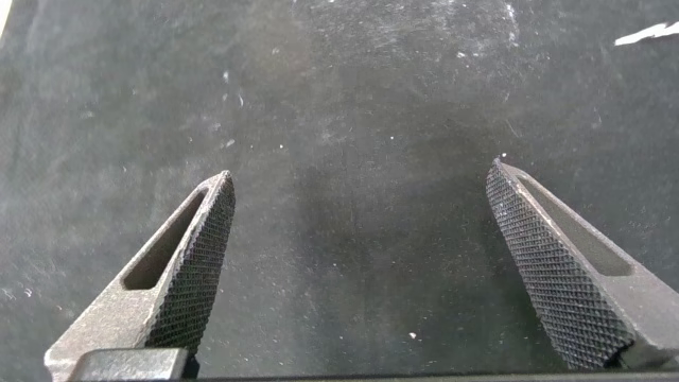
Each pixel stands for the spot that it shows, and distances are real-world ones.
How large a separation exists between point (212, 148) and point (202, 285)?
0.518 ft

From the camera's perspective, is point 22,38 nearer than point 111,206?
No

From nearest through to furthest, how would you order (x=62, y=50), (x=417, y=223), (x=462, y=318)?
(x=462, y=318) < (x=417, y=223) < (x=62, y=50)

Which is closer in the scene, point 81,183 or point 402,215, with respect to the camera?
point 402,215

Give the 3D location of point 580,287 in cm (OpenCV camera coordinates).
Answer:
(5.6, 2.2, 7.6)

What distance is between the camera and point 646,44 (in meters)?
0.218

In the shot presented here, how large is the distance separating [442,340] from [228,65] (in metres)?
0.236

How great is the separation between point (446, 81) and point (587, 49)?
94mm

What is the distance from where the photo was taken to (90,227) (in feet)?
0.742

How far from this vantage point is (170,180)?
9.06 inches

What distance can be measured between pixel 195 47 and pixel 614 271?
29.4 cm

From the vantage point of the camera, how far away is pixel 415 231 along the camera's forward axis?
19.4cm

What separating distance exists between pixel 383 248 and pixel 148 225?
0.495 feet

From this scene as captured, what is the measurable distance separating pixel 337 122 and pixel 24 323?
0.758 feet

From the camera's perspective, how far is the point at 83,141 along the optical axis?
254mm

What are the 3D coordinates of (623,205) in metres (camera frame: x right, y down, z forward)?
(0.157, 0.008, 0.183)

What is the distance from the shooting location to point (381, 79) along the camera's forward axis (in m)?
0.237

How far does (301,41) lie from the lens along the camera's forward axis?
0.855 ft

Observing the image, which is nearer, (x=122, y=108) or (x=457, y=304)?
(x=457, y=304)

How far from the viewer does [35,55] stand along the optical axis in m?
0.297

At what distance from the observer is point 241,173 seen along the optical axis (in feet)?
0.736

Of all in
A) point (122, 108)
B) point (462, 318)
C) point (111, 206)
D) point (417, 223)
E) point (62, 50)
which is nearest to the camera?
point (462, 318)

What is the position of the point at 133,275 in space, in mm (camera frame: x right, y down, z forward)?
(-47, 20, 80)
